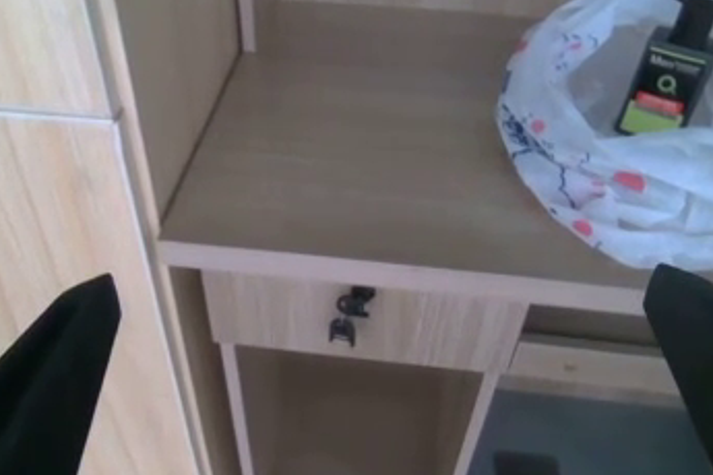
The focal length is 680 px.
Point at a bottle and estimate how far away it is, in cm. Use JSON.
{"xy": [680, 52], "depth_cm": 56.9}
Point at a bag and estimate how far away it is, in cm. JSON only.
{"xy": [672, 197], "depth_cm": 49.6}
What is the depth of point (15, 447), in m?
0.087
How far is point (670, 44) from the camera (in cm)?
57.0
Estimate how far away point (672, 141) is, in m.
0.471
